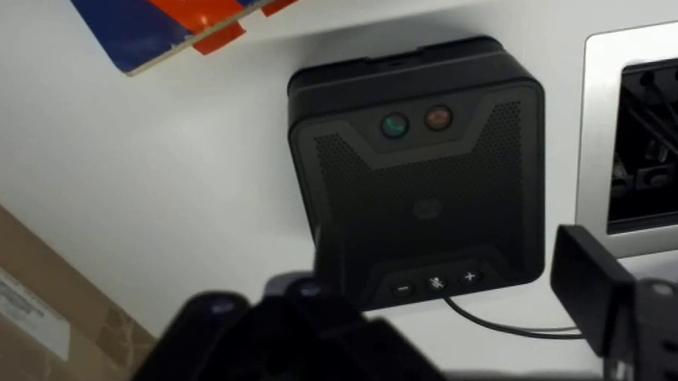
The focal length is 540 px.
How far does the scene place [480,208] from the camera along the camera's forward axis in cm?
26.2

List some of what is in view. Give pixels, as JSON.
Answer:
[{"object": "cable well", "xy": [599, 147]}]

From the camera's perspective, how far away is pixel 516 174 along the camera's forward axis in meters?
0.26

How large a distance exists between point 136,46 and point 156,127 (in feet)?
0.25

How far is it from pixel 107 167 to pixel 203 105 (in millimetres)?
70

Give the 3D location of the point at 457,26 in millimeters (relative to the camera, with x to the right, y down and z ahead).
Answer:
(64, -89, 294)

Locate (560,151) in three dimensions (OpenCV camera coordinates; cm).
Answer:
(13.8, -2.4, 33.5)

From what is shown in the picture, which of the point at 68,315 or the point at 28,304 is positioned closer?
the point at 28,304

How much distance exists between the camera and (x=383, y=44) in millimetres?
297

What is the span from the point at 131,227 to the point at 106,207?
0.02m

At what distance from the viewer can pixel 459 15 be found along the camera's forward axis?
291 mm

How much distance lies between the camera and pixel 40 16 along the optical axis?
0.912ft

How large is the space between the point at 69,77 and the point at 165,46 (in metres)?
0.09

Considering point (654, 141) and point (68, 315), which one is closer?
point (68, 315)

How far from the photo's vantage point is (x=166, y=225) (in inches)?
13.45

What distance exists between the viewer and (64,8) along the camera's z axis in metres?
0.28

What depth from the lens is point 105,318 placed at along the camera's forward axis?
349 mm
